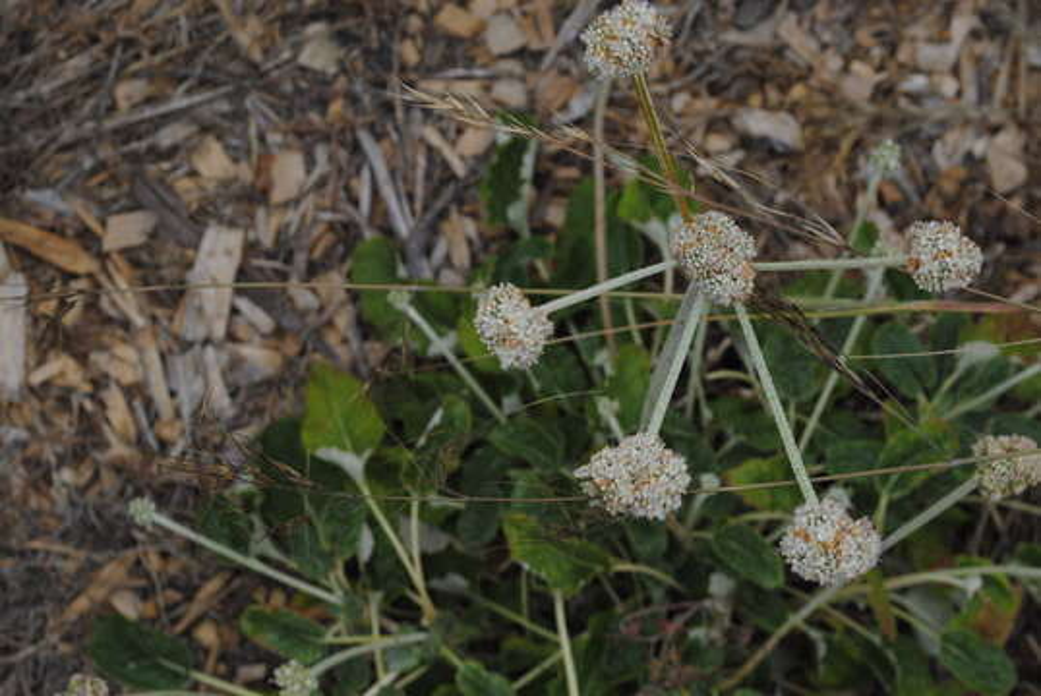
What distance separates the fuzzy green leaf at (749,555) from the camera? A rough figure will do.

about 48 cm

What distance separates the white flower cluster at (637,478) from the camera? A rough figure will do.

about 38 cm

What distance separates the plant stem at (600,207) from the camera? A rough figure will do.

about 54 cm

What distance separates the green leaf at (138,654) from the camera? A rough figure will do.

about 52 cm

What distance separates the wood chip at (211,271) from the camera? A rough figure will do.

about 58 cm

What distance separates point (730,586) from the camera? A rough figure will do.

about 52 cm

